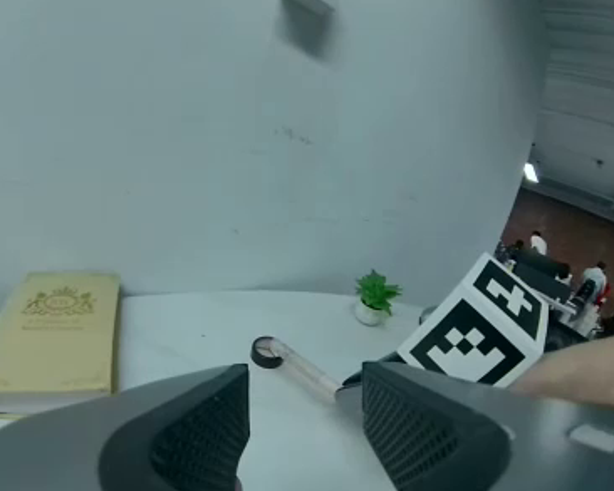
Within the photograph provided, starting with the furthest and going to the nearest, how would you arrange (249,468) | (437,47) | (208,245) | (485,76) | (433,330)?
(485,76)
(437,47)
(208,245)
(249,468)
(433,330)

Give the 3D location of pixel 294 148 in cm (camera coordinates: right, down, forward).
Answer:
(-2.3, -17.8, 44.5)

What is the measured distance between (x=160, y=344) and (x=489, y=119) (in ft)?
4.24

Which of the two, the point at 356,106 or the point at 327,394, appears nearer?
the point at 327,394

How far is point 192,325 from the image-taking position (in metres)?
0.36

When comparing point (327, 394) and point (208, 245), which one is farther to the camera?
point (208, 245)

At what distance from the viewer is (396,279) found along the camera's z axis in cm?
85.6

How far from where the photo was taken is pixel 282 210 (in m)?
0.48

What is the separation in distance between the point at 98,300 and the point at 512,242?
619.0 cm

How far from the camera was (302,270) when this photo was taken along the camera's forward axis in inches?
22.74

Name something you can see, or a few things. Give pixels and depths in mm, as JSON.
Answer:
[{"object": "tube", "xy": [311, 371], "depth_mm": 328}, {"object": "compact", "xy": [265, 354], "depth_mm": 332}]

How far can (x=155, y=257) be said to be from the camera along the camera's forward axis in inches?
14.88

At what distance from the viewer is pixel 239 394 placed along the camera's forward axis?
0.09 metres

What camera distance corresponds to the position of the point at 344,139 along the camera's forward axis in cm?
50.1

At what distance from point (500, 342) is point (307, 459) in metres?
0.22

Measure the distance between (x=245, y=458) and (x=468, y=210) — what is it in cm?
121.8

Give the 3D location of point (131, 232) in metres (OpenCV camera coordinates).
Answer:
(-0.268, -0.021, 0.343)

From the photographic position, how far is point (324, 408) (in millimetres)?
288
